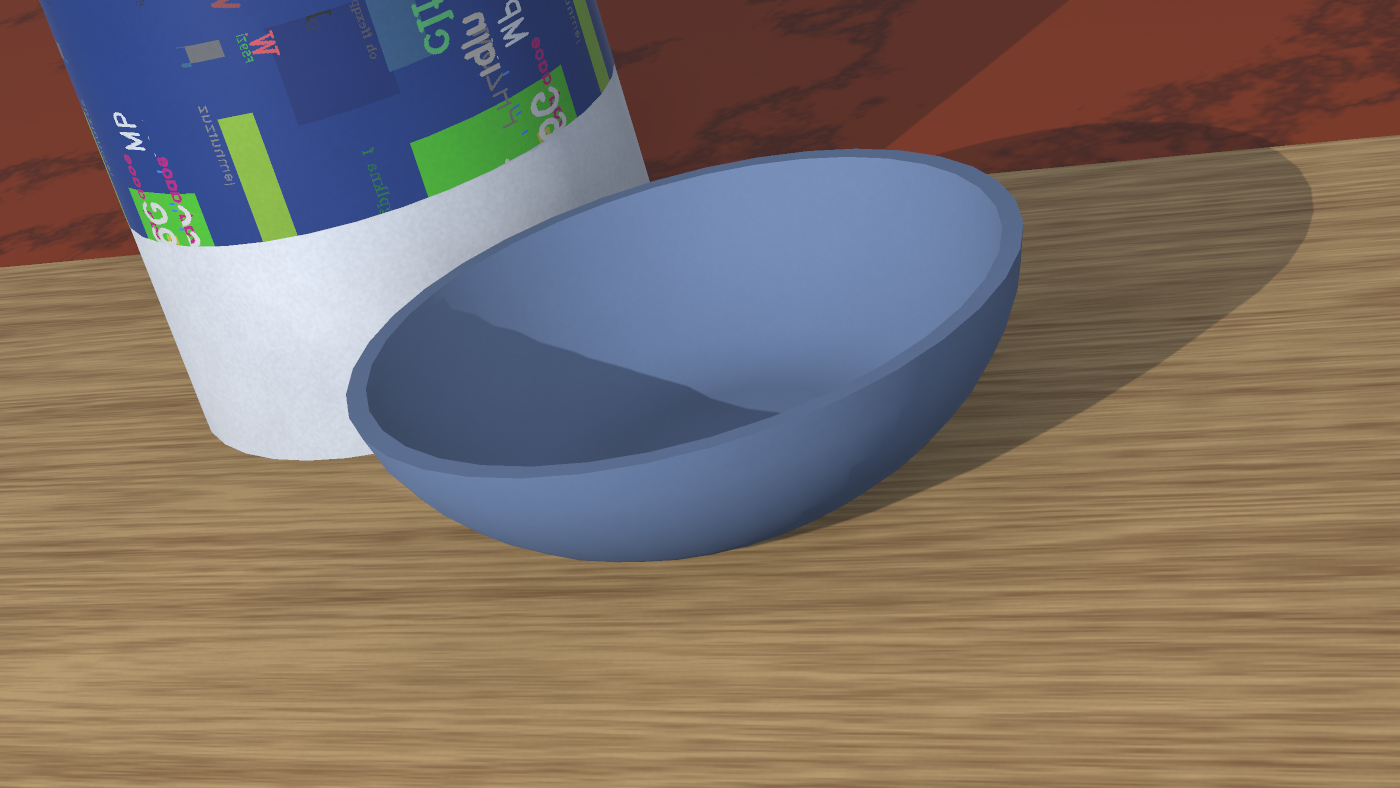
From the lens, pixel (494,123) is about 40.7 cm away.
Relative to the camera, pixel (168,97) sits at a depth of 40.0 cm.
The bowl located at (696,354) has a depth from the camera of 40.8 cm.
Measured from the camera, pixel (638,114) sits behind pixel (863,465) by 20.6 cm.
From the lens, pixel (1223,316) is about 38.4 cm away.
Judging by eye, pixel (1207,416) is 35.9 cm from the camera.
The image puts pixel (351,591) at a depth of 38.1 cm.
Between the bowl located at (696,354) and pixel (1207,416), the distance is 8.7 cm.
